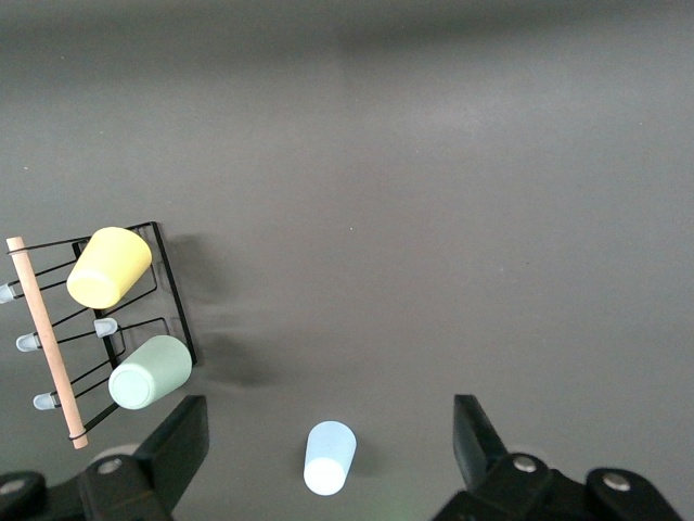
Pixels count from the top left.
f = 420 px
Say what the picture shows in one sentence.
A robot gripper is over a grey surface with a light blue cup and a black wire rack holding a yellow cup and a pale green cup.

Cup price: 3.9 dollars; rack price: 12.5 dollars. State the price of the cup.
3.9 dollars

real length of the yellow cup seen at <106, 267>?
10.6 cm

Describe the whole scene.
A black wire rack with a wooden bar and pale rubbery tips stands on a plain grey surface, holding a yellow cup and a pale green cup. A light blue cup sits apart from the rack, near the bottom of the view. Two black gripper fingers reach in from the lower corners.

